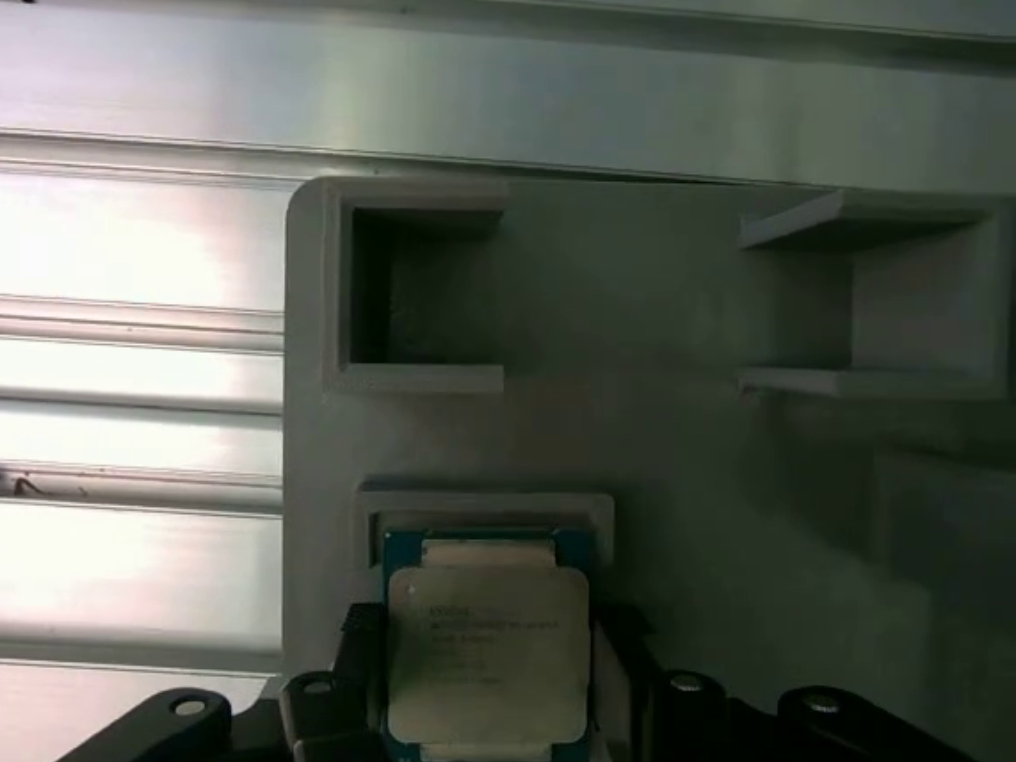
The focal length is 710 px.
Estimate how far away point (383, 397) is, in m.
0.16
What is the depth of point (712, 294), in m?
0.17
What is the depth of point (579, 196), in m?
0.16
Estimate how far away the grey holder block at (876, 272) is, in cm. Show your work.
Real size ≈ 3.6 cm
Edges: (876, 200), (876, 397)
Apparent size = 397 − 200 = 197 px
Distance from the camera = focal length × real size / apparent size = 710 × 3.6 / 197 = 13.0 cm
